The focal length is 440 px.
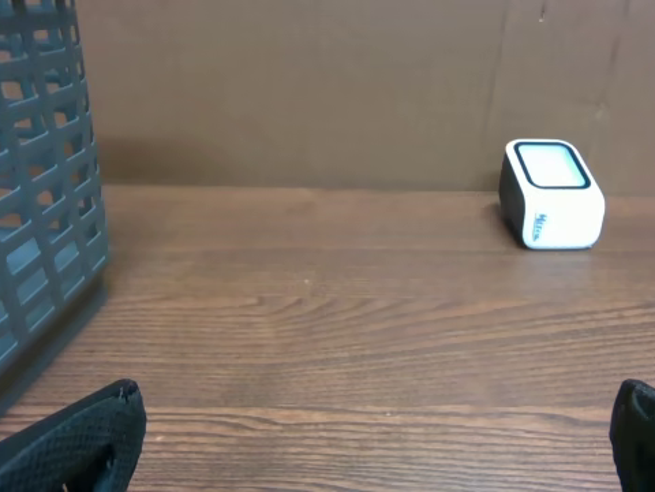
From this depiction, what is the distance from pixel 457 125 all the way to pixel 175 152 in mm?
392

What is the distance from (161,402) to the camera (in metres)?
0.31

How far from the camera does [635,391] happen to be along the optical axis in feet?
0.25

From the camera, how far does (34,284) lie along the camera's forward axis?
1.012 ft

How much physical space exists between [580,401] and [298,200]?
408 millimetres

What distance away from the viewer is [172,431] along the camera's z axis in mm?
291

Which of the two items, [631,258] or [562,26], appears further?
[562,26]

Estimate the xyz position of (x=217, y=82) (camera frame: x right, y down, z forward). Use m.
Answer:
(-0.140, -0.211, 0.590)

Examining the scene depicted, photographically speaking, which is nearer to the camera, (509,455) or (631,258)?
(509,455)

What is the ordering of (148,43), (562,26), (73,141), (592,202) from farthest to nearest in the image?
(148,43), (562,26), (592,202), (73,141)

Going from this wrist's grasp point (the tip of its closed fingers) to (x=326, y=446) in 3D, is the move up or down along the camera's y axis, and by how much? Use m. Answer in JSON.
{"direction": "down", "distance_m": 0.090}

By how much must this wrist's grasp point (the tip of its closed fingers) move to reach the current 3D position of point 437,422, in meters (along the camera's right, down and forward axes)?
(0.064, 0.082, 0.191)

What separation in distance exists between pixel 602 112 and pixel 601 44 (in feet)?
0.28

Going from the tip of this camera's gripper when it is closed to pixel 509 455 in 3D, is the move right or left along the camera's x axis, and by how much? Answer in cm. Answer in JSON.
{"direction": "right", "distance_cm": 10.4}

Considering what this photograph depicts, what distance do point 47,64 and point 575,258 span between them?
19.15 inches

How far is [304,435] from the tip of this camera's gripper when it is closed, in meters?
0.21

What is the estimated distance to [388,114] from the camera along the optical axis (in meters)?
0.58

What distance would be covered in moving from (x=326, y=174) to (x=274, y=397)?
38.4 cm

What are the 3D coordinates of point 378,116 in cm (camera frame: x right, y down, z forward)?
(6.9, -17.1, 58.5)

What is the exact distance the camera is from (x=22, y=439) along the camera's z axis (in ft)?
0.23

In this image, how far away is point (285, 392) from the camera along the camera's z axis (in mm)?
314

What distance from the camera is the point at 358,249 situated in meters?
0.48

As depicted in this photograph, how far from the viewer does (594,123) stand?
55.5cm

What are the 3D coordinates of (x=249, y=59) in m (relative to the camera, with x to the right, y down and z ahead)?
(-0.097, -0.235, 0.570)

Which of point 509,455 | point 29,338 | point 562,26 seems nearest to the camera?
point 509,455

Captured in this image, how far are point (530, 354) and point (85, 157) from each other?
366 millimetres

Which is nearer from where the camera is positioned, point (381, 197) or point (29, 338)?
point (29, 338)
